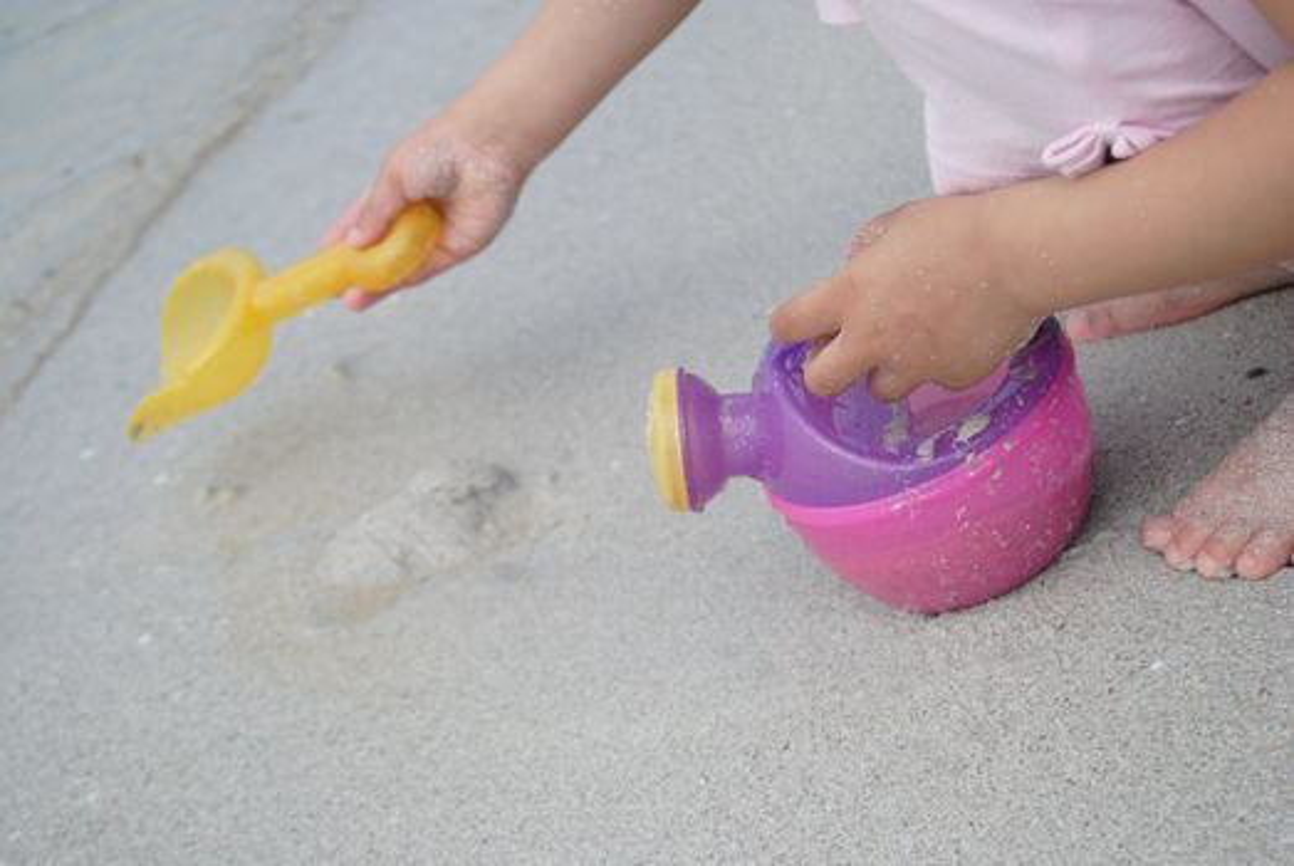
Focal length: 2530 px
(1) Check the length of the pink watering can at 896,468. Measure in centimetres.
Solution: about 17.3 centimetres
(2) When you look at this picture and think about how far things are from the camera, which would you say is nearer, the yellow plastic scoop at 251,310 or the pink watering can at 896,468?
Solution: the pink watering can
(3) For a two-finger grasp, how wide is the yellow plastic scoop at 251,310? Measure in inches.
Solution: about 2.2 inches
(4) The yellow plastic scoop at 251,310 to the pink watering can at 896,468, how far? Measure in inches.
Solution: about 15.0 inches
